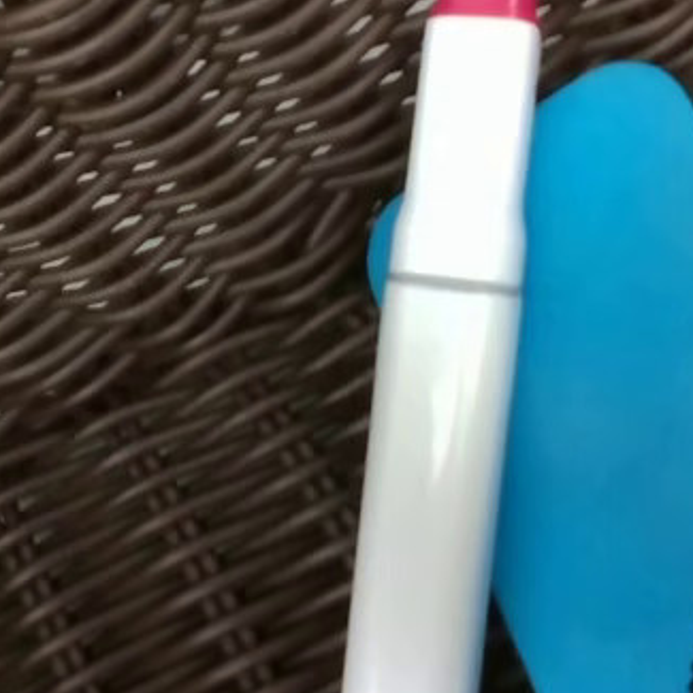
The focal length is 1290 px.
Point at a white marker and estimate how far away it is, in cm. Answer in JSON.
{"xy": [448, 404], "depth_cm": 14.8}
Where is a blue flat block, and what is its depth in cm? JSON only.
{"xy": [651, 404], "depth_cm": 14.8}
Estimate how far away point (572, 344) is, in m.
0.15
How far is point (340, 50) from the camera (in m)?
0.17
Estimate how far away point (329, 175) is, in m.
0.18
